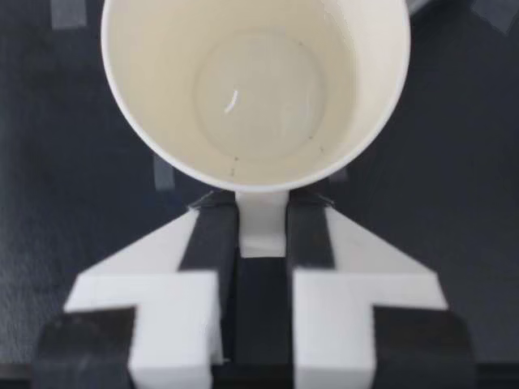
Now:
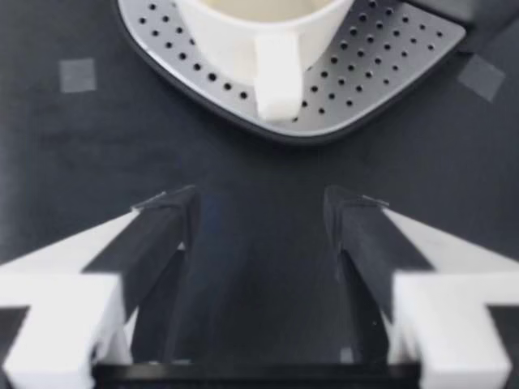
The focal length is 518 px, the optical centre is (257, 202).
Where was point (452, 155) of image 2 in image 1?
[463, 95]
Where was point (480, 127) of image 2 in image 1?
[495, 65]
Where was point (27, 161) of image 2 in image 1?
[17, 103]
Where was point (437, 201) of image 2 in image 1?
[446, 145]
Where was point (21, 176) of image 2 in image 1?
[11, 118]
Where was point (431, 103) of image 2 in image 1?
[443, 39]
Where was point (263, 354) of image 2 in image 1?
[259, 302]
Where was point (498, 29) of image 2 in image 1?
out of view
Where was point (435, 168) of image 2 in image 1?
[444, 109]
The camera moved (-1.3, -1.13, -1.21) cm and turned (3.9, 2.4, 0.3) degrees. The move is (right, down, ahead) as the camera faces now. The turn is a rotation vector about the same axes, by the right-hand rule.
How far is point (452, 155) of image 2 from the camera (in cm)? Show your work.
Same point in image 1: (463, 95)
Lens distortion: small
Without the rotation = (463, 95) rotated by (-3.9, -2.4, -0.3) degrees = (436, 132)
Shift in y = 132 - 155 = -23 px
Pixels from centre = 132 - 202 = -70 px
Depth = (focal length * move down - pixels from centre * move ahead) / shift = (518 * (-1.13) - (-70) * (-1.21)) / (-23) = (-585.34 - 84.7) / (-23) = -670.04 / (-23) = 29.1 cm
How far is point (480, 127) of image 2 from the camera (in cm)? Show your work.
Same point in image 1: (495, 65)
Lens distortion: small
Without the rotation = (495, 65) rotated by (-3.9, -2.4, -0.3) degrees = (465, 103)
Shift in y = 103 - 127 = -24 px
Pixels from centre = 103 - 202 = -99 px
Depth = (focal length * move down - pixels from centre * move ahead) / shift = (518 * (-1.13) - (-99) * (-1.21)) / (-24) = (-585.34 - 119.79) / (-24) = -705.13 / (-24) = 29.4 cm
